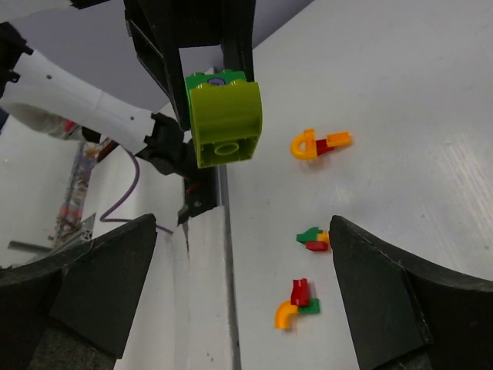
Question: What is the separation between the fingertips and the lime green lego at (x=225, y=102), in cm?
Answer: About 6 centimetres straight-line.

